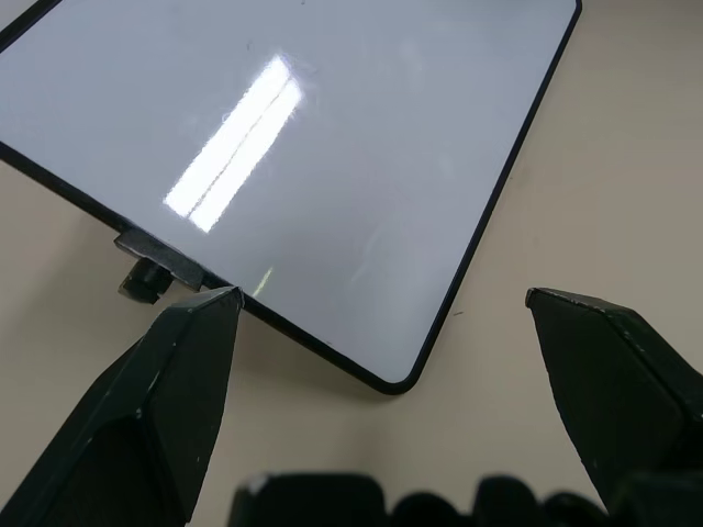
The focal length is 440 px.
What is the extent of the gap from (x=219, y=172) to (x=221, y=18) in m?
0.064

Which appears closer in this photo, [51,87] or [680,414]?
[680,414]

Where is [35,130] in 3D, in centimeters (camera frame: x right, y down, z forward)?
(-10.2, -4.4, 13.8)

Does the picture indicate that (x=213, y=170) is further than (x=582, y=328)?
Yes

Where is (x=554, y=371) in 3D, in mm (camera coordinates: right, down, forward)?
(43, 23, 92)

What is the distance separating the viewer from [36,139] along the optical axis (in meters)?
0.137

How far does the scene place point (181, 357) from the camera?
68mm

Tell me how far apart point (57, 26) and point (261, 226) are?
0.096 meters

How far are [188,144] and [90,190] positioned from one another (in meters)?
0.036

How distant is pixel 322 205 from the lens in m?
0.171

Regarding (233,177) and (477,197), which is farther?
(477,197)

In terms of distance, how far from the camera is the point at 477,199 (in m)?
0.198

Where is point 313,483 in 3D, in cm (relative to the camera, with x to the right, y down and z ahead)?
(-0.5, 2.7, 5.3)

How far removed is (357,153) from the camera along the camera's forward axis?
180 millimetres

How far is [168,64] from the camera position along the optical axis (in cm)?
15.7

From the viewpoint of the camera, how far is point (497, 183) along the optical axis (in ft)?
0.669

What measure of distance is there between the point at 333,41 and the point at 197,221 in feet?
0.325

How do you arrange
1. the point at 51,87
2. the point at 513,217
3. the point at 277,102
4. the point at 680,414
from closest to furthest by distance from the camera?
the point at 680,414, the point at 51,87, the point at 277,102, the point at 513,217

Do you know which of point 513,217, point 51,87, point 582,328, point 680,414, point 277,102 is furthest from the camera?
point 513,217

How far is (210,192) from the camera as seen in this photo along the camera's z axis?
15.6 centimetres

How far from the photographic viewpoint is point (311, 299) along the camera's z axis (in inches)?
6.40

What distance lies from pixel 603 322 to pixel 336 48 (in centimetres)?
15.9

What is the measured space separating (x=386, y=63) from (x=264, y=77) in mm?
57
